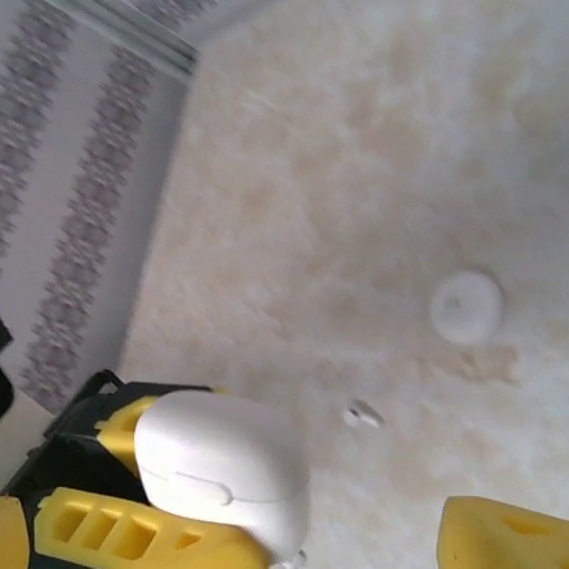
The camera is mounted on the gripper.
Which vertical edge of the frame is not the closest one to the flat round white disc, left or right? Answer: left
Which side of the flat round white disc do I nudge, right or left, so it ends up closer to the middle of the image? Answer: right
